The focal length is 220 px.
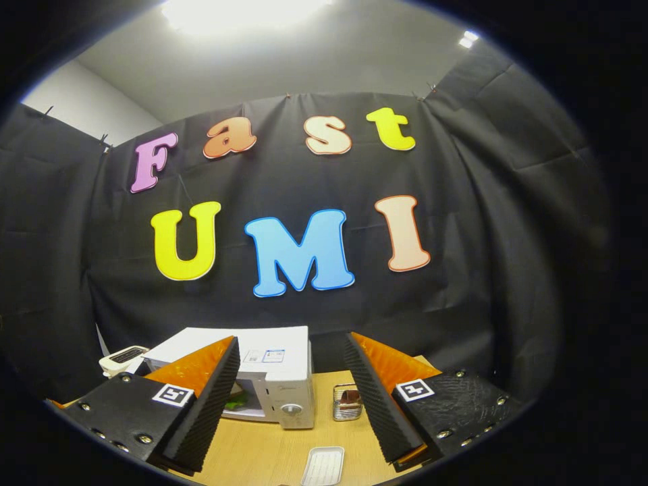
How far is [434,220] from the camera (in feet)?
2.543

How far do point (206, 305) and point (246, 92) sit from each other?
2.005m

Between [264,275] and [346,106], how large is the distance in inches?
36.17

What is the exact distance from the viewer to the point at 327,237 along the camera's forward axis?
2.431ft

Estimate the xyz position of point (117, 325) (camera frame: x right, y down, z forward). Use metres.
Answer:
(-0.864, 0.408, 0.532)

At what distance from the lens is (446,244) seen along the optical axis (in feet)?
2.480

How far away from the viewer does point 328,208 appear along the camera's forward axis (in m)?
0.755

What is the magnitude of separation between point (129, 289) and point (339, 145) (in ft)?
3.639

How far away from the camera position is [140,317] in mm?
597

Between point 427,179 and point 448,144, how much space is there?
0.257m

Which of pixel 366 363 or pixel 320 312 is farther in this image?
pixel 320 312

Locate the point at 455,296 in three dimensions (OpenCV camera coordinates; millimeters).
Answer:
(532, 229, 714)

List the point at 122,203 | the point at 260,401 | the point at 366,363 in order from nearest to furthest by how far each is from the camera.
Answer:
1. the point at 366,363
2. the point at 260,401
3. the point at 122,203

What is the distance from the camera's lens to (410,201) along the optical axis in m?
0.781

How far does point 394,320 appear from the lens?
2.334 feet

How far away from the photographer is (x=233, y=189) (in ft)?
2.341

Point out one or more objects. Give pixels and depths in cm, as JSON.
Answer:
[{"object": "microwave", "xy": [275, 374], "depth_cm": 32.8}]

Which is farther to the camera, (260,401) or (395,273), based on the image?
(395,273)
